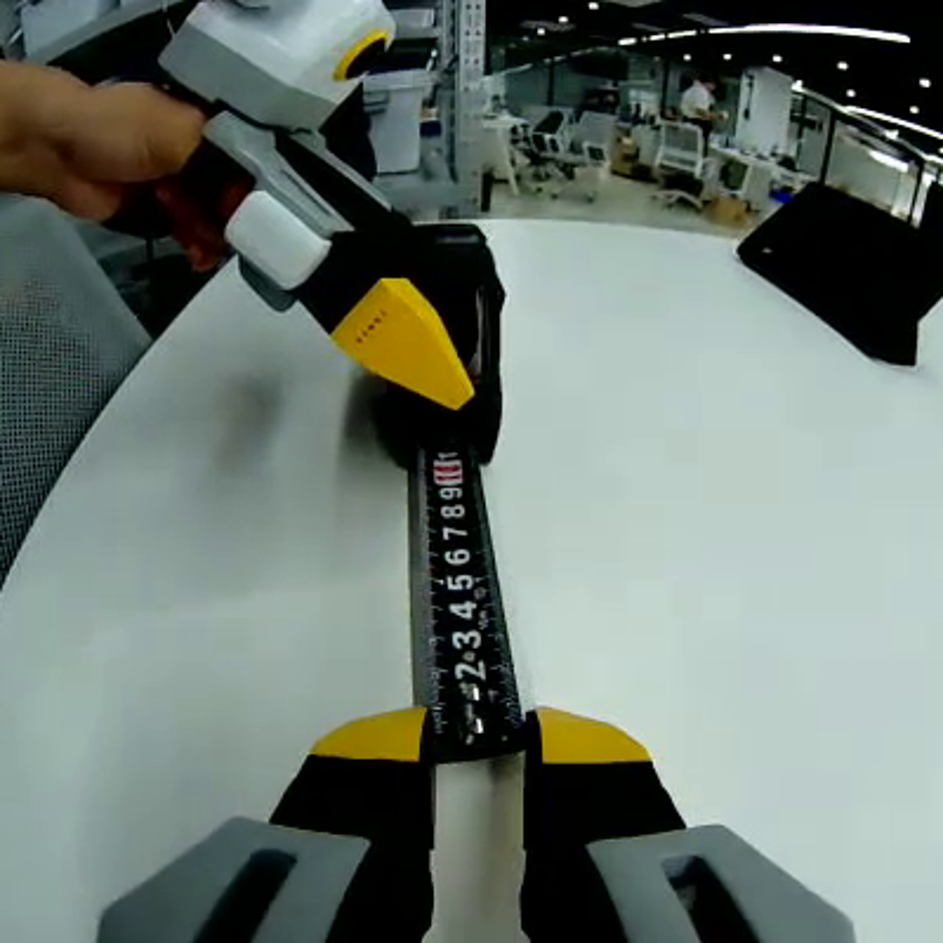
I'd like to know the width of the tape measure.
2.6 cm.

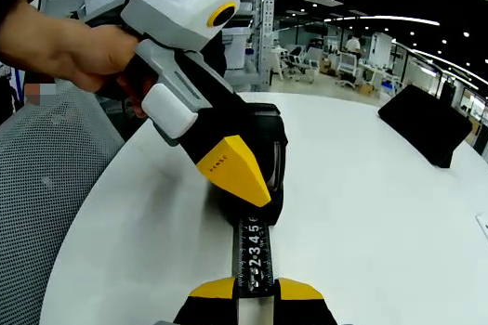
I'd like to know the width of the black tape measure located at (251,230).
2.3 cm.

